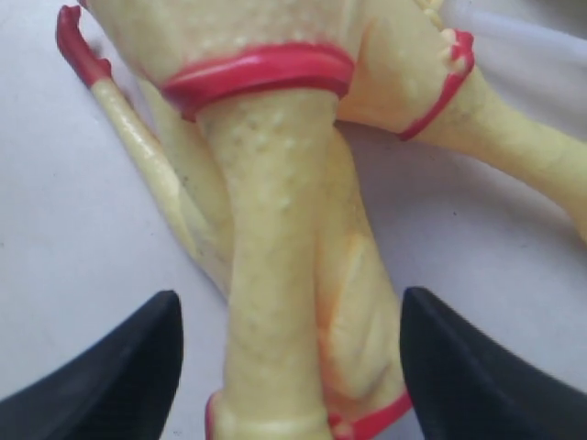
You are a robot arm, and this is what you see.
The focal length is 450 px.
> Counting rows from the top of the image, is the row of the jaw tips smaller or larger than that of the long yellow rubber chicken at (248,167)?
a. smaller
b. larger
b.
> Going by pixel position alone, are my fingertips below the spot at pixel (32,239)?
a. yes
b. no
a.
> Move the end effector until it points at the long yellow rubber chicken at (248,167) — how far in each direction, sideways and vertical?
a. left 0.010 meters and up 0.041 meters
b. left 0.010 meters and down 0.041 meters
a.
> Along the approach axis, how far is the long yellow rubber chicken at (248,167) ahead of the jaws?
0.006 meters.
